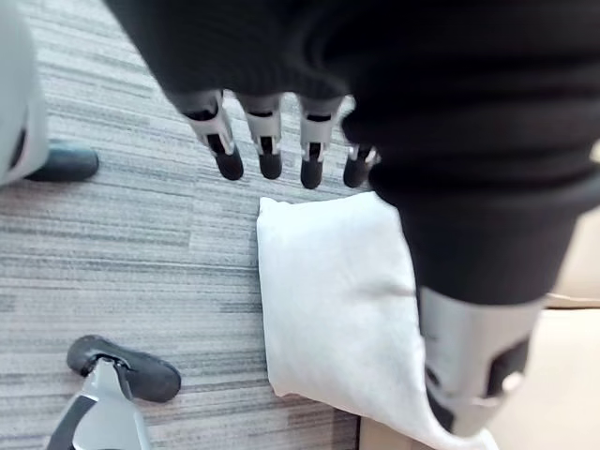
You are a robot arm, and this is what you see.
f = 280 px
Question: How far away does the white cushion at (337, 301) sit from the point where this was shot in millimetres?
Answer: 376

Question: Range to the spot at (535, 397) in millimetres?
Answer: 322

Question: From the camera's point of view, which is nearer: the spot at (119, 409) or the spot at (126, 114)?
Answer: spot at (119, 409)

